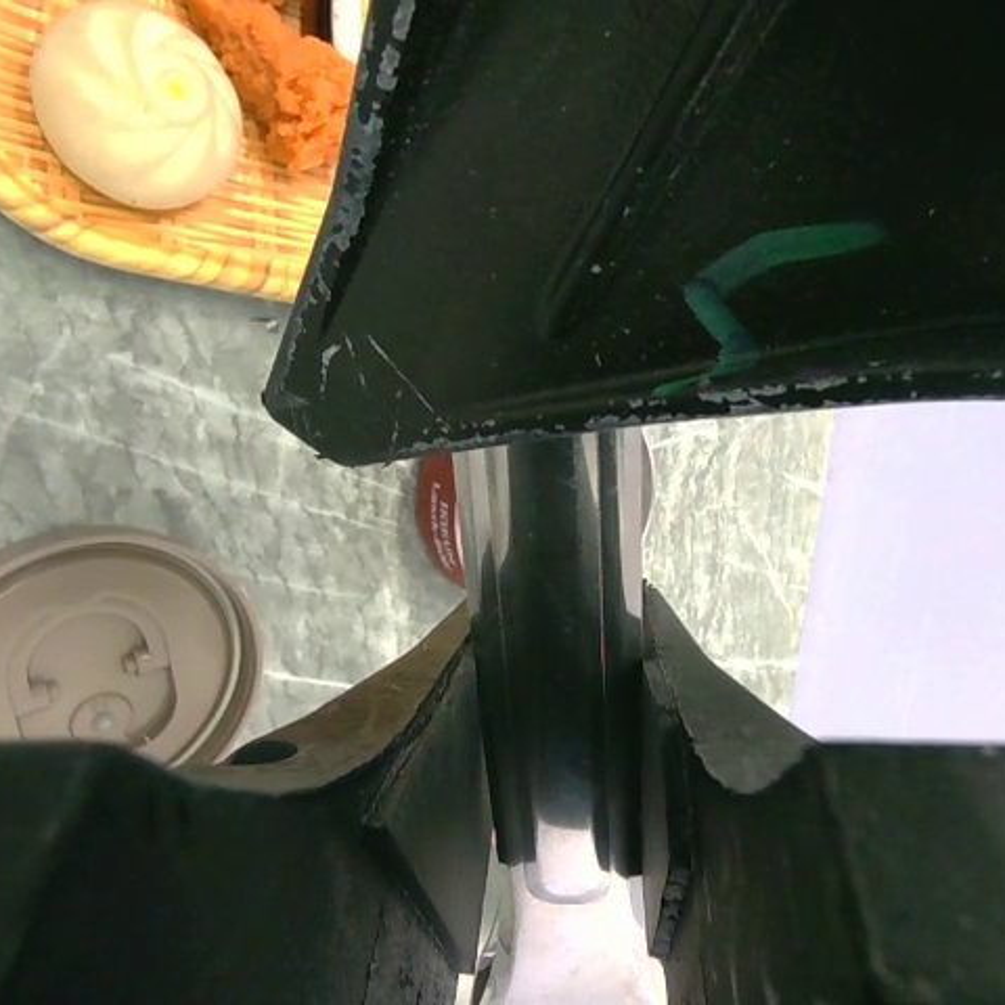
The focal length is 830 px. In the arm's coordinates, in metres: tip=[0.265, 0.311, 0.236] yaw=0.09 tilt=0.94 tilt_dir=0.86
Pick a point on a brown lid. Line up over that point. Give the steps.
Brown lid: pixel (109, 637)
Where the gripper would land: (163, 426)
Error right in the picture ≈ -0.031 m
Error up in the picture ≈ -0.075 m
Picture right, in the arm's axes = (cos(yaw), sin(yaw)) = (cos(0.09), sin(0.09)) = (0.996, 0.090)
Picture up, in the arm's axes = (-sin(yaw), cos(yaw)) = (-0.090, 0.996)
Move = error right * picture right + error up * picture up = -0.031 * (0.996, 0.090) + (-0.075) * (-0.090, 0.996) = (-0.024, -0.077) m
Goal = tip + move = (0.265, 0.311) + (-0.024, -0.077) = (0.241, 0.234) m
Length of the move = sqrt((-0.024)^2 + (-0.077)^2) = 0.081 m
Lined up already (within 0.02 m)? 0.081 >= 0.02, so no
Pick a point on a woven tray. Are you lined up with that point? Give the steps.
Woven tray: pixel (243, 241)
Where the gripper would land: (163, 426)
Error right in the picture ≈ 0.030 m
Error up in the picture ≈ 0.067 m
Picture right, in the arm's axes = (cos(yaw), sin(yaw)) = (cos(0.09), sin(0.09)) = (0.996, 0.090)
Picture up, in the arm's axes = (-sin(yaw), cos(yaw)) = (-0.090, 0.996)
Move = error right * picture right + error up * picture up = 0.030 * (0.996, 0.090) + 0.067 * (-0.090, 0.996) = (0.024, 0.069) m
Goal = tip + move = (0.265, 0.311) + (0.024, 0.069) = (0.289, 0.380) m
Length of the move = sqrt(0.024^2 + 0.069^2) = 0.073 m
Lined up (within 0.02 m)? 0.073 >= 0.02, so no
